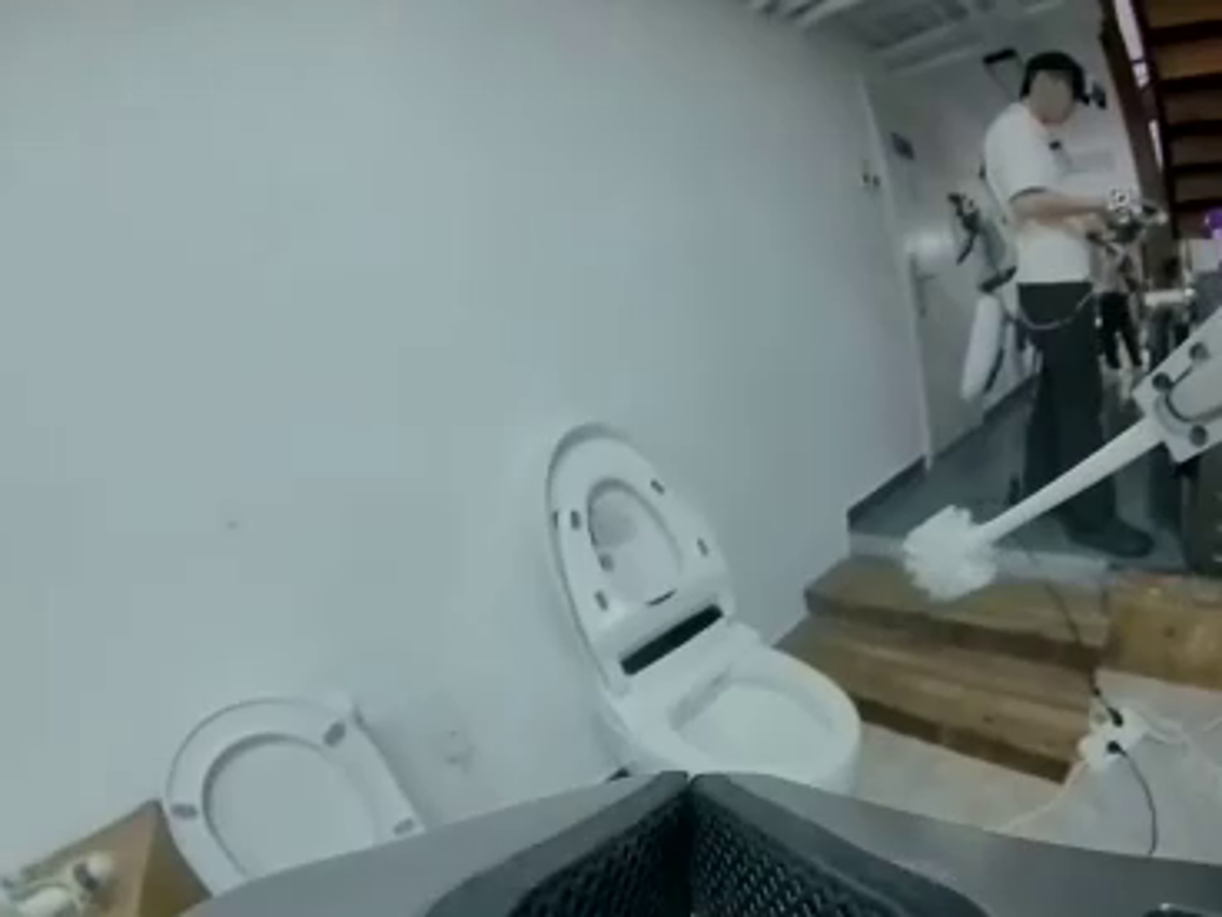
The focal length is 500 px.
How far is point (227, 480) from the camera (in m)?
0.75
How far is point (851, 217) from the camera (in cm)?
197.6
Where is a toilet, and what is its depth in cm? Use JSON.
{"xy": [689, 689], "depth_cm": 112.7}
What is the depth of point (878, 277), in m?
2.14
